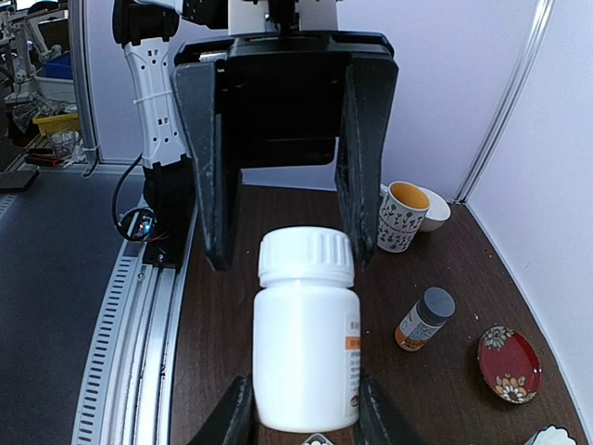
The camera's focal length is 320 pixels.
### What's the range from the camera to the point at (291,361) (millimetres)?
76

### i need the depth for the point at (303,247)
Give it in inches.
3.4

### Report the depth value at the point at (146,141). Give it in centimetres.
41.8

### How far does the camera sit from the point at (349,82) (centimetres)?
10.5

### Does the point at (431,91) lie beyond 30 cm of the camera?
Yes

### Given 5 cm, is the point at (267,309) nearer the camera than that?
No

